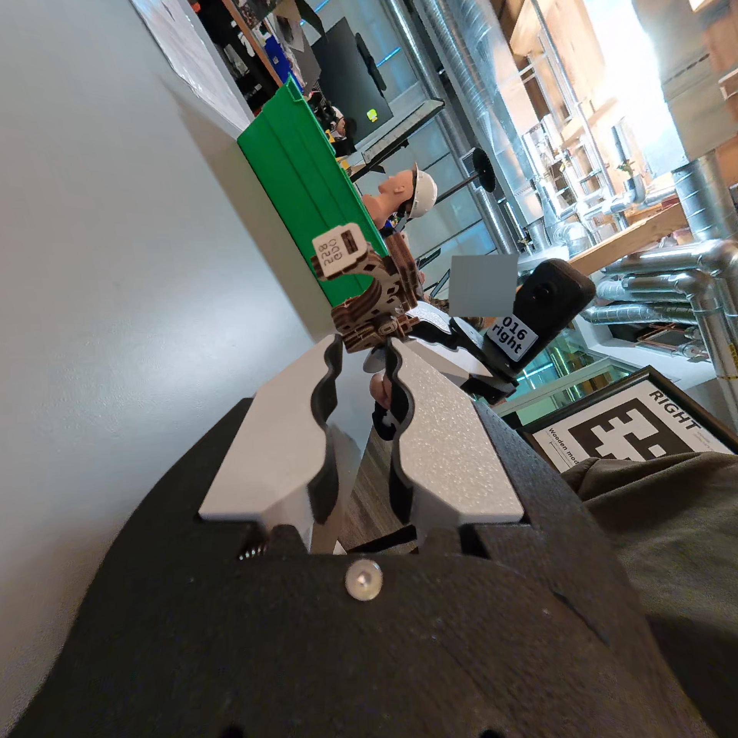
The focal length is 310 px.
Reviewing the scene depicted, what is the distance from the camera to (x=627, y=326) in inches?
142.09

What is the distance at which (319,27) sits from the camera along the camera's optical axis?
1.972 meters

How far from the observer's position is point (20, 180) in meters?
0.121

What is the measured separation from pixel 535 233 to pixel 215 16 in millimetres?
4508

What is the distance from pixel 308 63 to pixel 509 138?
2.869 m

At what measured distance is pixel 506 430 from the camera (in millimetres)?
84

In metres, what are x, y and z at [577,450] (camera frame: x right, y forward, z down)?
(0.436, 0.647, 0.170)

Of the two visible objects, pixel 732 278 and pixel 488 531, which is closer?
pixel 488 531

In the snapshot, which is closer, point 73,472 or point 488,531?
point 488,531

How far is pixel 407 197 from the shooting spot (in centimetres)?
163.3

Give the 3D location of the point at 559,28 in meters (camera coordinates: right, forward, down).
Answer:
(2.031, 3.308, -3.636)

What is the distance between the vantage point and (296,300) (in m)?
0.326

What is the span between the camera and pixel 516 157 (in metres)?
4.454

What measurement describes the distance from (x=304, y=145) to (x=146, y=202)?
281 mm

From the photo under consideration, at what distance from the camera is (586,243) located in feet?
11.353

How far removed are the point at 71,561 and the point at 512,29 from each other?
6188 mm

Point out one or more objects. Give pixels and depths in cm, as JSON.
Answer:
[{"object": "framed sign", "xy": [639, 431], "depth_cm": 62.0}, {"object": "green bin", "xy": [299, 191], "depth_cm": 40.7}, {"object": "model", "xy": [371, 303], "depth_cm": 13.8}]

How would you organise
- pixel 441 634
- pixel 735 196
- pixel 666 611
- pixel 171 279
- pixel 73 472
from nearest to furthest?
pixel 441 634, pixel 73 472, pixel 171 279, pixel 666 611, pixel 735 196
